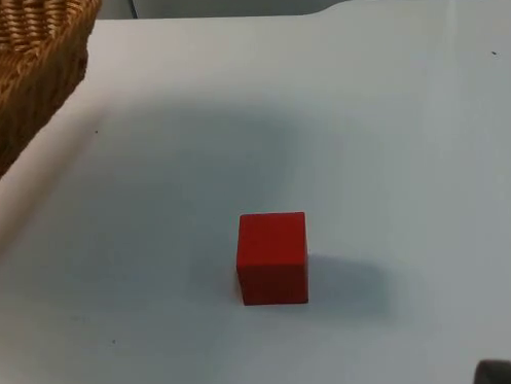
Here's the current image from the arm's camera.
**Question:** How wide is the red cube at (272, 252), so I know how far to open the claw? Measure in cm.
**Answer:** About 5.0 cm

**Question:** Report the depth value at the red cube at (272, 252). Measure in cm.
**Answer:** About 44.1 cm

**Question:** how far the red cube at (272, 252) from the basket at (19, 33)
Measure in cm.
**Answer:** About 35.5 cm

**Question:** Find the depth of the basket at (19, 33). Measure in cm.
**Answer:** About 60.1 cm

